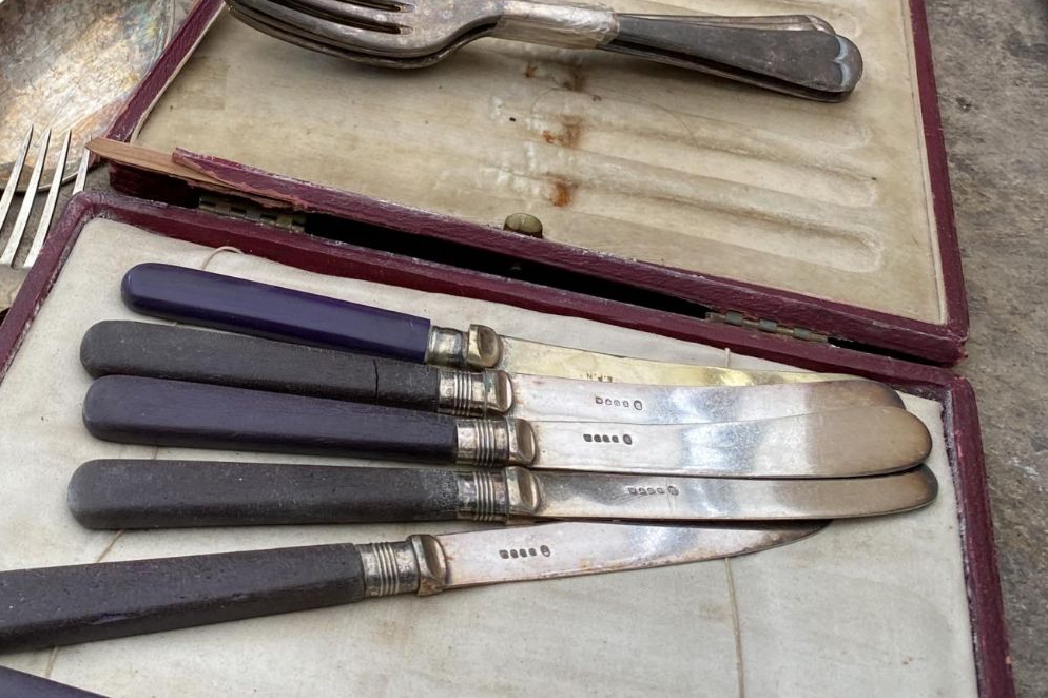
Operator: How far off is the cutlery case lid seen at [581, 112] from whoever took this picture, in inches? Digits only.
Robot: 19.9
